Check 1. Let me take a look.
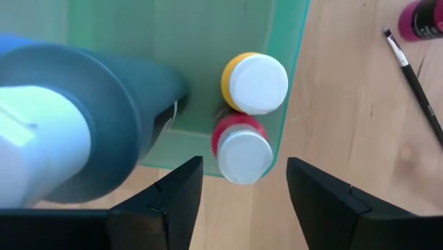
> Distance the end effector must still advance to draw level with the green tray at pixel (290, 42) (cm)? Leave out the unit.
11.0
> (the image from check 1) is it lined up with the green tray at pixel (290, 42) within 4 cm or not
nope
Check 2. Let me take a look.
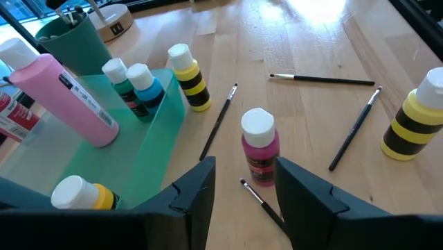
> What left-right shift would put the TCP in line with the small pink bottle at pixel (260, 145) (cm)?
right: 2.0
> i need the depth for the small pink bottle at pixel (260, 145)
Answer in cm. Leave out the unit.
18.7
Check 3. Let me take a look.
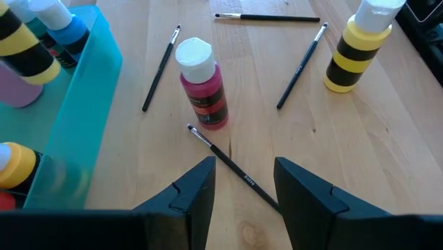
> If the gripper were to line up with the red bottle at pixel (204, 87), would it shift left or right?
left
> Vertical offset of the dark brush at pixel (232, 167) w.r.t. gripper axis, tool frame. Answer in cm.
down: 5.5
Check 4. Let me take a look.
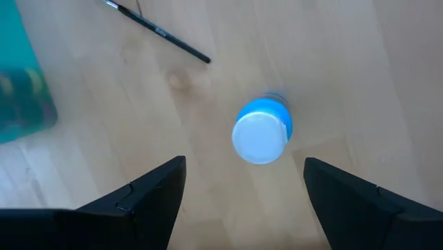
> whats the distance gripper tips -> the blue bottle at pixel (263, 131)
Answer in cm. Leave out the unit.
2.0
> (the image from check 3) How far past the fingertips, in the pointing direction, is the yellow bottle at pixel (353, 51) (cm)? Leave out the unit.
10.8
